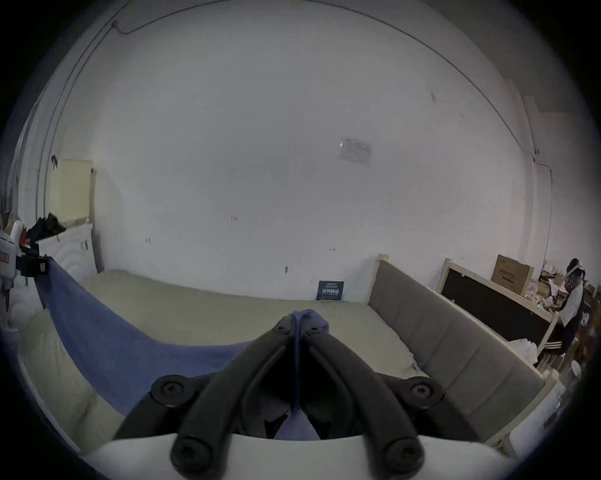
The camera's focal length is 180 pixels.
(1) Given the spot at pixel [387, 347] and the spot at pixel [203, 115], return the one farther from the camera. Use a full sentence.
Solution: Out of the spot at pixel [387, 347] and the spot at pixel [203, 115], the one further from the camera is the spot at pixel [203, 115].
(2) What's the range from the camera to the spot at pixel [438, 132]? A rough figure will do. Use a full sentence.
Solution: Along the camera's viewing axis, the spot at pixel [438, 132] is 1010 millimetres out.
(3) Tell me the distance from the viewpoint to the spot at pixel [248, 220]. A rough figure will do. Use a full sentence.
Solution: Seen from the camera, the spot at pixel [248, 220] lies at a depth of 993 millimetres.
(4) distance camera the spot at pixel [335, 85]
A rough figure will do. Use a full sentence.
Solution: From the lens, the spot at pixel [335, 85] is about 860 millimetres away.
(5) What's the camera's distance to the spot at pixel [159, 294]? A rough figure will do. Use a full sentence.
Solution: The z-distance from the camera to the spot at pixel [159, 294] is 820 millimetres.
(6) The spot at pixel [309, 282] is how far from the camera? A rough figure will do. Use a full sentence.
Solution: The z-distance from the camera to the spot at pixel [309, 282] is 1127 millimetres.
